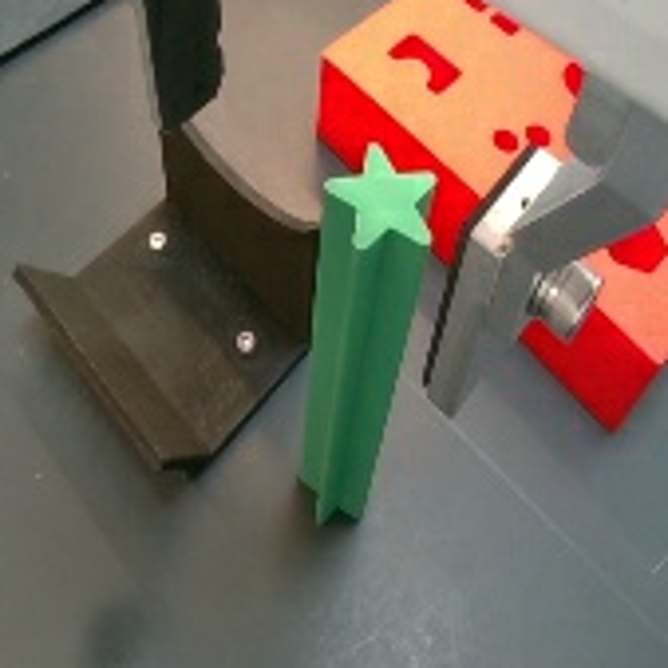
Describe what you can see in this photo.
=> A green star-shaped peg stands upright on a dark grey surface, with a black part with two screws on its left and a metal part on its right. Behind them is a large block with red sides and an orange top.
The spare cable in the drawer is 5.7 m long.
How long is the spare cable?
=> The spare cable is 5.7 m long.
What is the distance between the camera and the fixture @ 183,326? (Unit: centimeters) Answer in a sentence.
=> The fixture @ 183,326 is at a depth of 33.3 cm.
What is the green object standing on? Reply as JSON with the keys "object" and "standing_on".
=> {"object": "green object", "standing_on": "dark grey surface"}
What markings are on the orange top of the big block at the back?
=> Red shapes
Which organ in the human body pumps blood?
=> The heart
